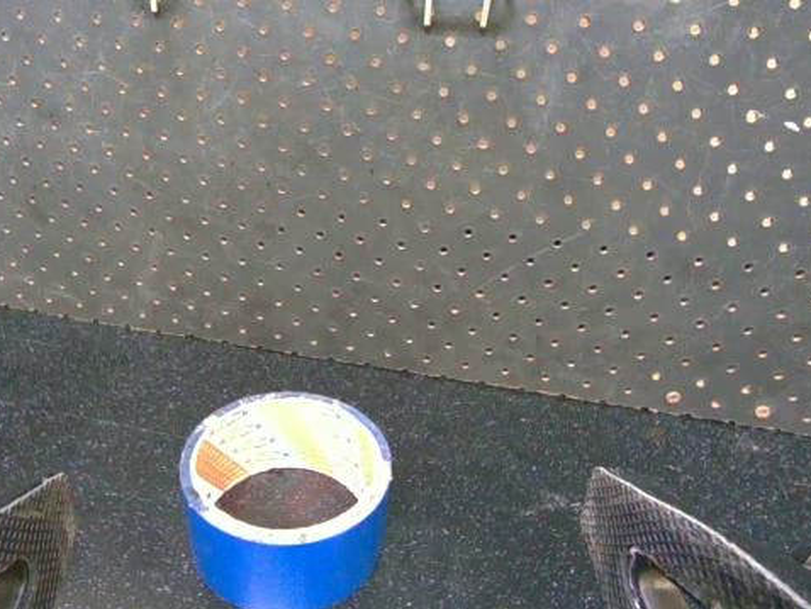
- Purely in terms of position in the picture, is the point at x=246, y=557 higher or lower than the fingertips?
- lower
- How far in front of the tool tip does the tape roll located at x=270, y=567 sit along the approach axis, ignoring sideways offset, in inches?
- 2.8 in
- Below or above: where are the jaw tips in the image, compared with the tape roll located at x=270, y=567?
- above
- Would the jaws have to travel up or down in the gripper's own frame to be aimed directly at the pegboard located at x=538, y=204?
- down
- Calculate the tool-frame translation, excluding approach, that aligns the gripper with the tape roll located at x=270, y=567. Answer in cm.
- 2.5 cm left, 12.0 cm down
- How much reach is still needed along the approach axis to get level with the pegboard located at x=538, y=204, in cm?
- 23.3 cm
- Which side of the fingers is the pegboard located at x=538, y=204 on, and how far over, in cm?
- 11.3 cm right
